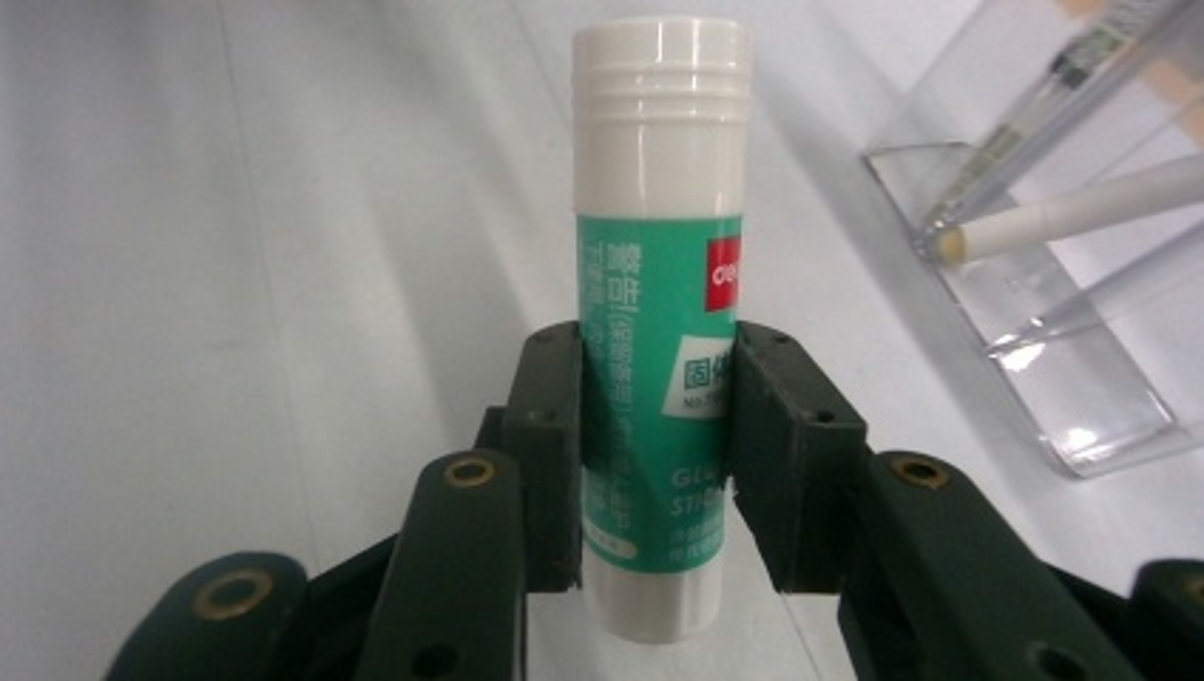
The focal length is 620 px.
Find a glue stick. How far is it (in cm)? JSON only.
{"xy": [657, 63], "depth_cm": 7.9}
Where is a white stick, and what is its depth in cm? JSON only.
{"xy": [1131, 197], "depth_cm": 14.4}
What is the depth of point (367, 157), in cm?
17.2
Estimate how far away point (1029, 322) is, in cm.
17.3
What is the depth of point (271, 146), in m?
0.166
